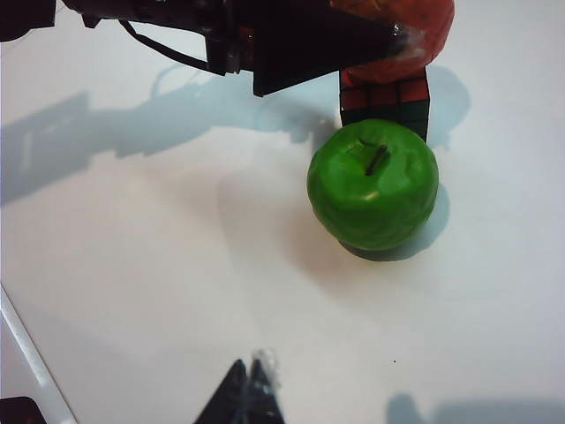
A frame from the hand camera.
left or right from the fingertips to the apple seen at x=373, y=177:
right
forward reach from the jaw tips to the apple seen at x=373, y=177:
5.6 in
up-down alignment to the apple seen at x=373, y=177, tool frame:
down 0.8 in
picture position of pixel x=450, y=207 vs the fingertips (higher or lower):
higher
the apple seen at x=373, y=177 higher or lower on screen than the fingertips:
higher
